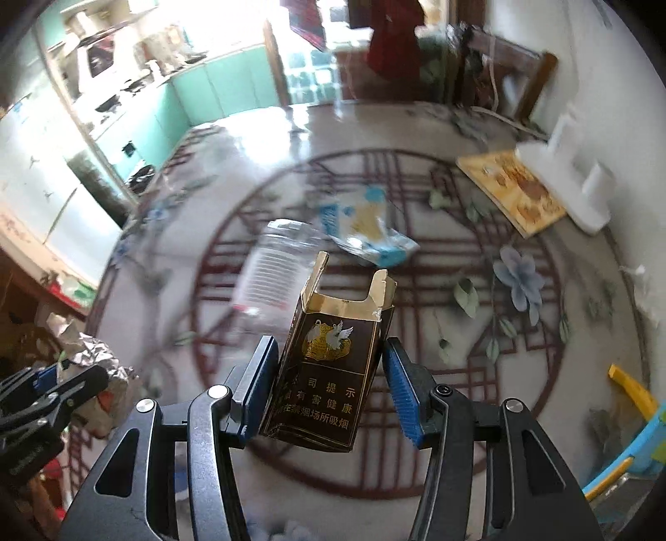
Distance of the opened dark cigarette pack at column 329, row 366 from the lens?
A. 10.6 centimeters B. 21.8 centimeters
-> A
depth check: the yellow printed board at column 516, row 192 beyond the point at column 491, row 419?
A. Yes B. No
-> A
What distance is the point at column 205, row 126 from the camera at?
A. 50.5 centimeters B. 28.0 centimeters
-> A
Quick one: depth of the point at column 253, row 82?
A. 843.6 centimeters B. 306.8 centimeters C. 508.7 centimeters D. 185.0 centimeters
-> D
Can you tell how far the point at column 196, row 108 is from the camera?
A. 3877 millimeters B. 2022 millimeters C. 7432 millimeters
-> B
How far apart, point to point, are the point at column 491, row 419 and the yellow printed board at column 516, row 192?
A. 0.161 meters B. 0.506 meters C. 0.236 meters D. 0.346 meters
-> D
